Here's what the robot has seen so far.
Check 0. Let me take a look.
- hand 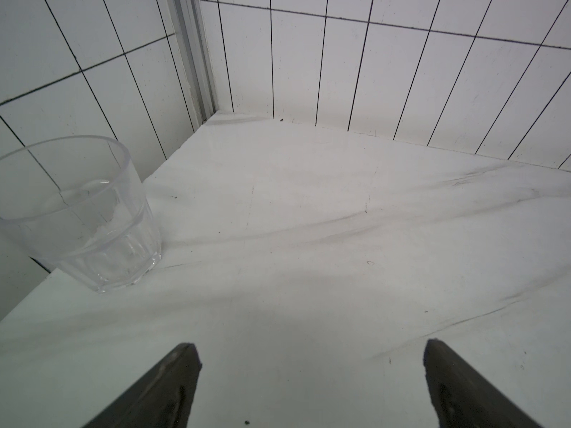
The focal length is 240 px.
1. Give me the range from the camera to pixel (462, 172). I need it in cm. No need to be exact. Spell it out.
Thirty-one centimetres.
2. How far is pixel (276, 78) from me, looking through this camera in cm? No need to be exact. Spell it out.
Thirty-nine centimetres.
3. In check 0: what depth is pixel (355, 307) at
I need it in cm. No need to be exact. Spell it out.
Nineteen centimetres.
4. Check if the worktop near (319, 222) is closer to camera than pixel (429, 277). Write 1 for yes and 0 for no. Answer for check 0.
0
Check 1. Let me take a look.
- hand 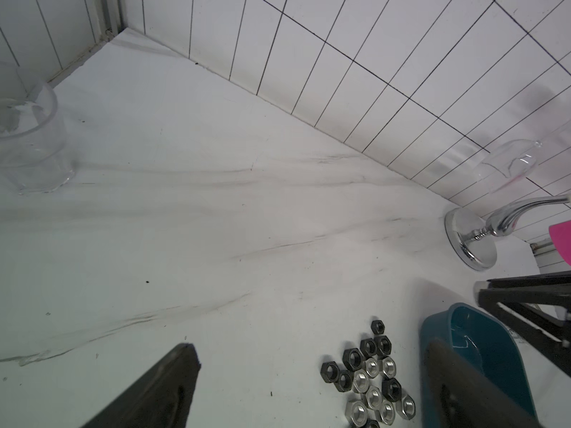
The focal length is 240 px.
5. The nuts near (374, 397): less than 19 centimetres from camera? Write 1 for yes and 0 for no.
0
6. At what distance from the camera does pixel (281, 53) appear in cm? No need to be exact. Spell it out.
Forty-three centimetres.
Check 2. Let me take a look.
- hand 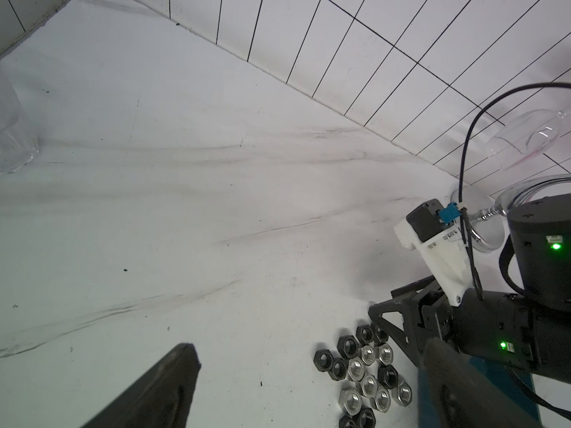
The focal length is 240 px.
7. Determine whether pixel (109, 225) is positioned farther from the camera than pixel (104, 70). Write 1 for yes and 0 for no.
0
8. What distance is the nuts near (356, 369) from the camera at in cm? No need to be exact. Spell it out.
Thirty centimetres.
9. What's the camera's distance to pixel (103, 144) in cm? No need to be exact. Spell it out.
Twenty-nine centimetres.
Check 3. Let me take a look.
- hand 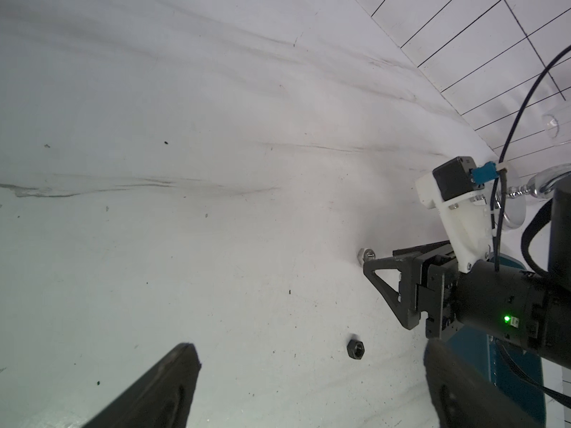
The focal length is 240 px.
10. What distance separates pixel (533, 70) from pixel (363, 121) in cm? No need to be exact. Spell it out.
Thirty-three centimetres.
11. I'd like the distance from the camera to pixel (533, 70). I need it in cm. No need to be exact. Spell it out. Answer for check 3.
Thirty-nine centimetres.
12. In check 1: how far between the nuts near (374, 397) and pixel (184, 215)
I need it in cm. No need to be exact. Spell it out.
Thirty-three centimetres.
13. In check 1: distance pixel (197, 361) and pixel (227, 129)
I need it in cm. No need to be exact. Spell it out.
Thirty-six centimetres.
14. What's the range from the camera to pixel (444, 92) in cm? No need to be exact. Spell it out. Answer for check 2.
Forty-two centimetres.
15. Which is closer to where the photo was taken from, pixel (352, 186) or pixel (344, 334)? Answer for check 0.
Pixel (344, 334).
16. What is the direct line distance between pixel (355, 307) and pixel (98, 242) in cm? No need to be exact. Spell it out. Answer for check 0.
Nineteen centimetres.
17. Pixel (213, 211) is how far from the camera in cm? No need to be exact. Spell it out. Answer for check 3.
Twenty-three centimetres.
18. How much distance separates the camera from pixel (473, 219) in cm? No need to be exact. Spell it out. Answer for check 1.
Fifty-six centimetres.
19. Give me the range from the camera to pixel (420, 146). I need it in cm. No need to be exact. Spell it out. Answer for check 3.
Forty-one centimetres.
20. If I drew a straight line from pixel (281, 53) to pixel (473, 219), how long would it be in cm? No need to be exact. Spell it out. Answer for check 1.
Fifty-six centimetres.
